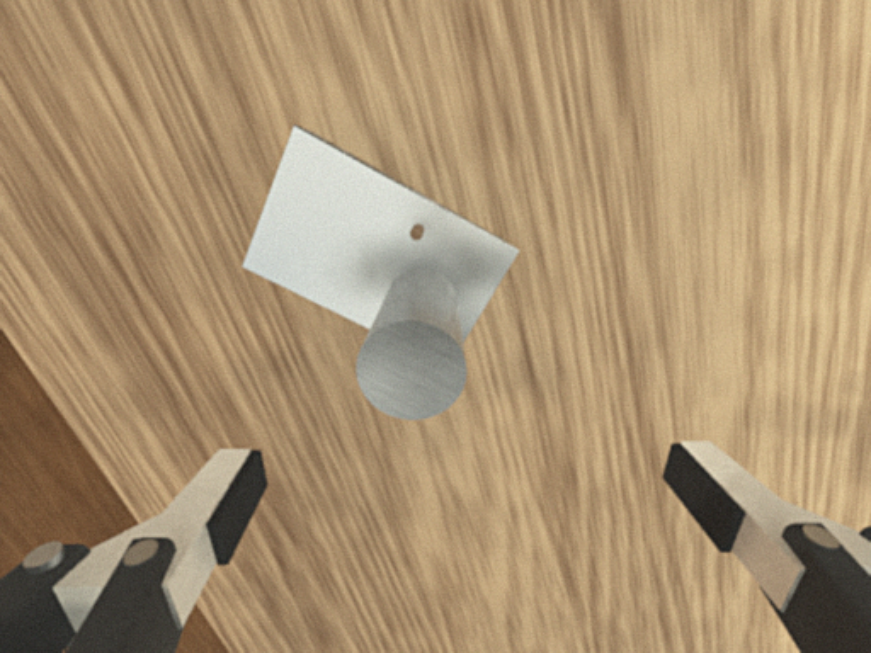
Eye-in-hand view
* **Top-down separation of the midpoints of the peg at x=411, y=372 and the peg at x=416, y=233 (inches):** 1.2
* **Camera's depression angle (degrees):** 70
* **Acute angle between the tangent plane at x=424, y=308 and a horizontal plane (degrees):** 90
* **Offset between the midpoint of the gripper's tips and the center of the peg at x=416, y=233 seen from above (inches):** 1.8
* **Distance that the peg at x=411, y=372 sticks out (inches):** 2.6
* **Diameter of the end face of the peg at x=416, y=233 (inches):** 0.2
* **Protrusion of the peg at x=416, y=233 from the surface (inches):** 0.5
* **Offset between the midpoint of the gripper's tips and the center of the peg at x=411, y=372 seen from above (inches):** 0.8
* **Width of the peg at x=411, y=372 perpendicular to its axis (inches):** 1.2
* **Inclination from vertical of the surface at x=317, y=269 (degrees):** 90
